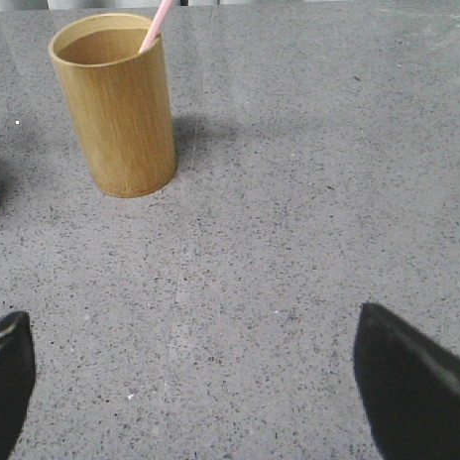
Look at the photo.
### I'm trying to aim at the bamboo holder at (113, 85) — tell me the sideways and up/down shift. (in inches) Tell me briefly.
Go 2.4 inches left and 1.3 inches up.

